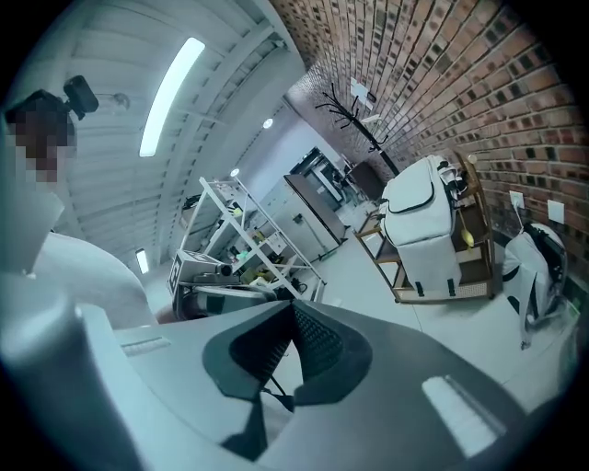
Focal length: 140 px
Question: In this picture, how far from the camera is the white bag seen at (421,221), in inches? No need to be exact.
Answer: 17

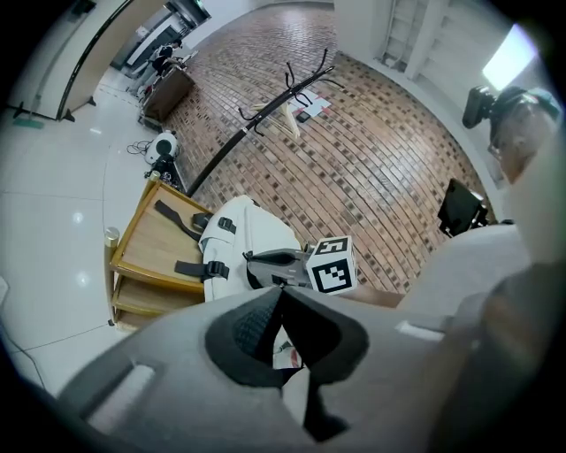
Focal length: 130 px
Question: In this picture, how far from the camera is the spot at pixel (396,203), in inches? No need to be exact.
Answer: 29

